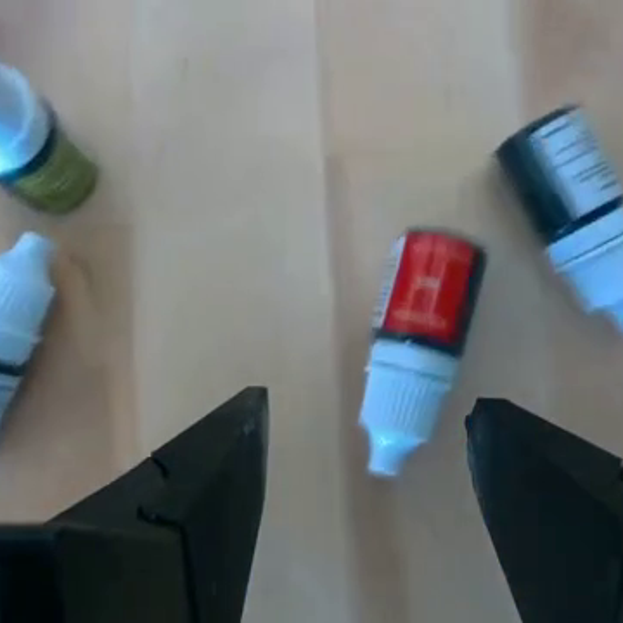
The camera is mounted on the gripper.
1. Turn this picture upside down. Is the red food coloring bottle at <417, 312> then on the left or right of the black bottle at <573, 191>?
right
2. Does a tool sliding straight from the black bottle at <573, 191> to the red food coloring bottle at <417, 312> move toward the image's left edge?
yes
